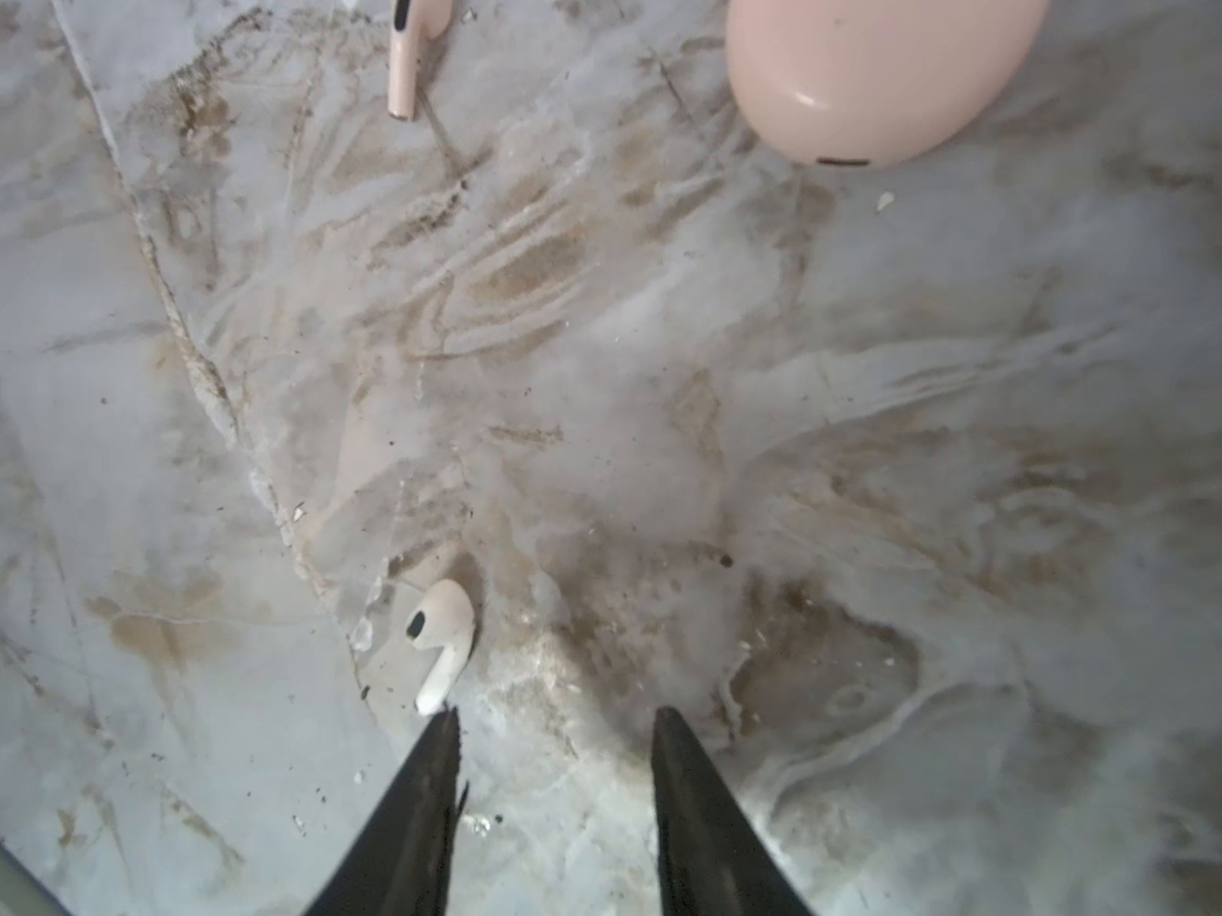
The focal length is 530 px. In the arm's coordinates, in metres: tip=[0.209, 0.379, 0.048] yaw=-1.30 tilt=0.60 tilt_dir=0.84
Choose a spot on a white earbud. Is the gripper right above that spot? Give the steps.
White earbud: pixel (443, 640)
Where the gripper would land: (595, 674)
Gap right in the image ≈ -0.036 m
Gap up in the image ≈ 0.006 m
Image right, in the arm's axes = (cos(yaw), sin(yaw)) = (cos(-1.30), sin(-1.30)) = (0.267, -0.964)
Image up, in the arm's axes = (-sin(yaw), cos(yaw)) = (0.964, 0.267)
Move = gap right × image right + gap up × image up = -0.036 × (0.267, -0.964) + 0.006 × (0.964, 0.267) = (-0.004, 0.036) m
New position = tip + move = (0.209, 0.379) + (-0.004, 0.036) = (0.205, 0.415) m
Length of the move = √((-0.004)² + 0.036²) = 0.036 m
Lined up (within 0.02 m)? 0.036 ≥ 0.02, so no
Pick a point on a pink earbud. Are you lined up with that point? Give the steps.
Pink earbud: pixel (412, 33)
Where the gripper would land: (595, 674)
Gap right in the image ≈ -0.037 m
Gap up in the image ≈ 0.138 m
Image right, in the arm's axes = (cos(yaw), sin(yaw)) = (cos(-1.30), sin(-1.30)) = (0.267, -0.964)
Image up, in the arm's axes = (-sin(yaw), cos(yaw)) = (0.964, 0.267)
Move = gap right × image right + gap up × image up = -0.037 × (0.267, -0.964) + 0.138 × (0.964, 0.267) = (0.123, 0.073) m
New position = tip + move = (0.209, 0.379) + (0.123, 0.073) = (0.332, 0.452) m
Length of the move = √(0.123² + 0.073²) = 0.143 m
Lined up (within 0.02 m)? 0.143 ≥ 0.02, so no
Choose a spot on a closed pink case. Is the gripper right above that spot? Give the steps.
Closed pink case: pixel (885, 58)
Where the gripper would land: (595, 674)
Gap right in the image ≈ 0.056 m
Gap up in the image ≈ 0.108 m
Image right, in the arm's axes = (cos(yaw), sin(yaw)) = (cos(-1.30), sin(-1.30)) = (0.267, -0.964)
Image up, in the arm's axes = (-sin(yaw), cos(yaw)) = (0.964, 0.267)
Move = gap right × image right + gap up × image up = 0.056 × (0.267, -0.964) + 0.108 × (0.964, 0.267) = (0.119, -0.025) m
New position = tip + move = (0.209, 0.379) + (0.119, -0.025) = (0.328, 0.354) m
Length of the move = √(0.119² + (-0.025)²) = 0.122 m
Lined up (within 0.02 m)? 0.122 ≥ 0.02, so no
